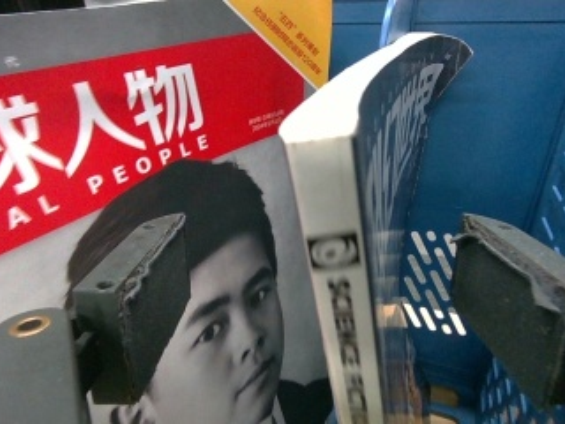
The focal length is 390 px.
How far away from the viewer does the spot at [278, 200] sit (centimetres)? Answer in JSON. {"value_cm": 20.7}
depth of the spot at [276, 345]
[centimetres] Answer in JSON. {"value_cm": 21.5}
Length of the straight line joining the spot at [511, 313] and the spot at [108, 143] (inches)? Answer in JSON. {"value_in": 5.2}
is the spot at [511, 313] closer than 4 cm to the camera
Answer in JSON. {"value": false}
